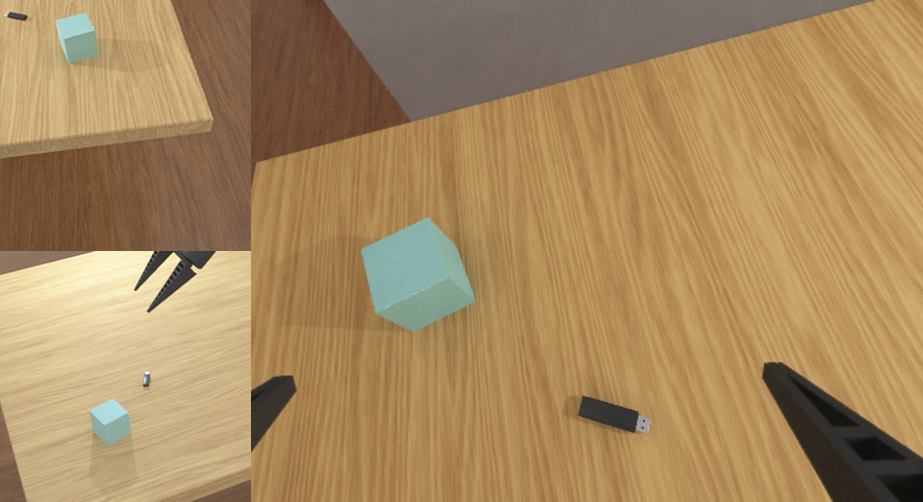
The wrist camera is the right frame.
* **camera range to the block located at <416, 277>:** 258 mm
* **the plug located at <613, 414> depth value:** 253 mm
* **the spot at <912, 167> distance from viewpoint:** 299 mm
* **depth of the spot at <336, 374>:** 289 mm
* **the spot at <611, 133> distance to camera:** 342 mm
